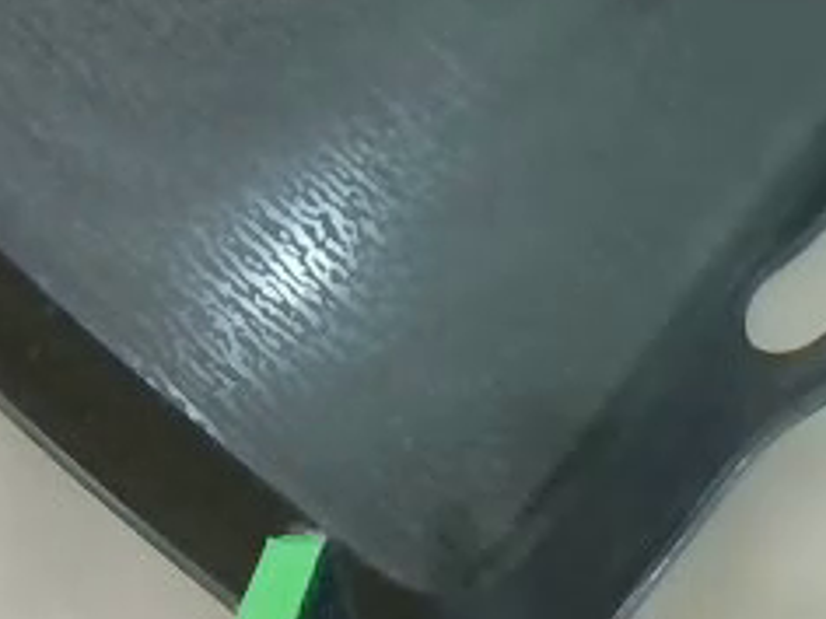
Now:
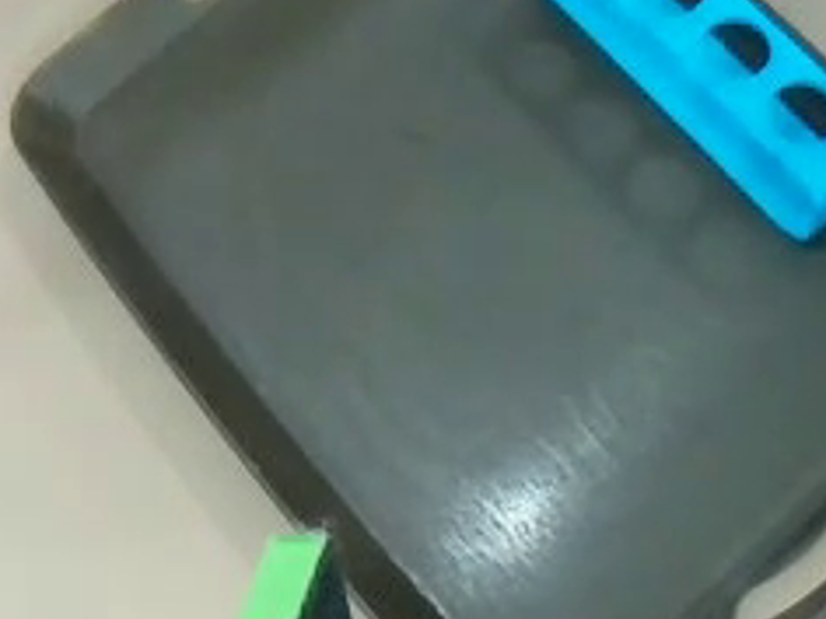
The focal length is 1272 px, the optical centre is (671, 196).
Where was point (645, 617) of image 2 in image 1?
[586, 359]
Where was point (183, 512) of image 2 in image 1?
out of view
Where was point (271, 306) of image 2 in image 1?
out of view
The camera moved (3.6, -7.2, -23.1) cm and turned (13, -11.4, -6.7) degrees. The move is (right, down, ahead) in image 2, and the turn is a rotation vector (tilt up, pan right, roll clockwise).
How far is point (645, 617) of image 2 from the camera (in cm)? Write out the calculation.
Match in image 1: (586, 359)
Lens distortion: too large to triangulate
Depth by eye ≈ 47.7 cm
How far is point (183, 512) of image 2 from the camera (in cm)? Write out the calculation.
Match in image 1: out of view, so can't triangulate
Depth by eye ≈ 49.4 cm
